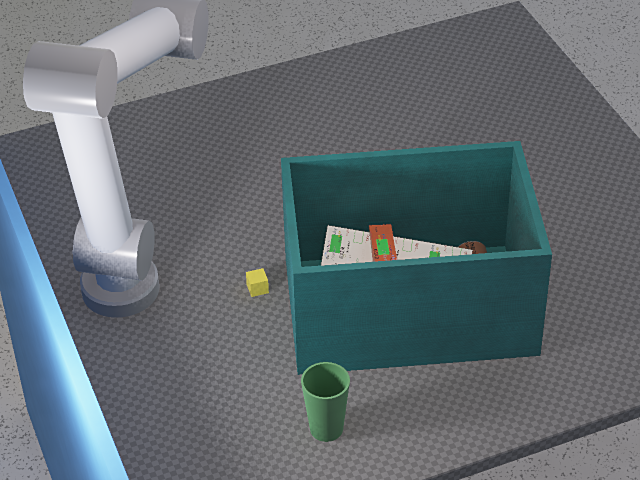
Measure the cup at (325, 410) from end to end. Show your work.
Physical size: about 12.1 cm
Endpoints: (325, 362), (325, 441)
Apparent size = 441 - 362 = 79 px
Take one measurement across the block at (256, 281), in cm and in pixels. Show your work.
Physical size: about 4.1 cm
Endpoints: (254, 270), (260, 294)
Apparent size = sqrt((260 - 254)^2 + (294 - 270)^2) = 25 px
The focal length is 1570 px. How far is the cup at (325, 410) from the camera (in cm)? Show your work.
Distance from the camera = focal length * physical size / apparent size = 1570 * 12.1 / 79 = 240.5 cm
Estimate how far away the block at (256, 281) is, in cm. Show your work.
Distance from the camera = focal length * physical size / apparent size = 1570 * 4.1 / 25 = 257.5 cm
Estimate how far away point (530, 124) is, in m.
2.851
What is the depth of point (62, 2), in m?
4.471
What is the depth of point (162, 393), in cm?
239.8
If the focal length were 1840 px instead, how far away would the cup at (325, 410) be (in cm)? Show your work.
Distance from the camera = focal length * physical size / apparent size = 1840 * 12.1 / 79 = 281.8 cm
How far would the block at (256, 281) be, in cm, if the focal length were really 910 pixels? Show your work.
Distance from the camera = focal length * physical size / apparent size = 910 * 4.1 / 25 = 149.2 cm
